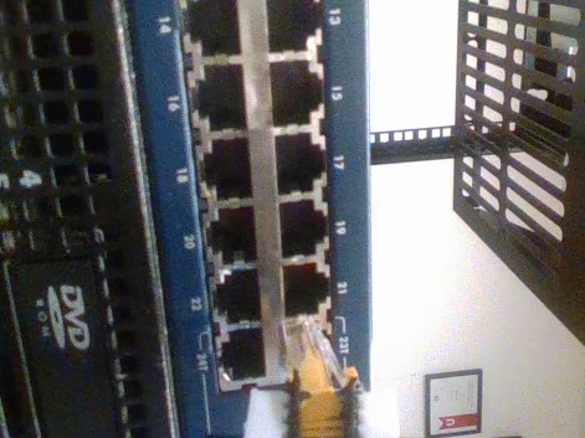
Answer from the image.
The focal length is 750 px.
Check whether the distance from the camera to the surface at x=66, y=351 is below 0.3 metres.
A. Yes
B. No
A
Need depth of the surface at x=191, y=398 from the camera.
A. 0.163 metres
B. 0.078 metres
A
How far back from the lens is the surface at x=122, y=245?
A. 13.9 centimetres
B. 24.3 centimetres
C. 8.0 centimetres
A
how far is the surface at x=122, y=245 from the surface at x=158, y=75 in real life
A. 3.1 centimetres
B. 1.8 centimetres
A
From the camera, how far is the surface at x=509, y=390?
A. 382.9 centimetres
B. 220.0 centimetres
A
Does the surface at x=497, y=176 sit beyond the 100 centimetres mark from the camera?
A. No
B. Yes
A
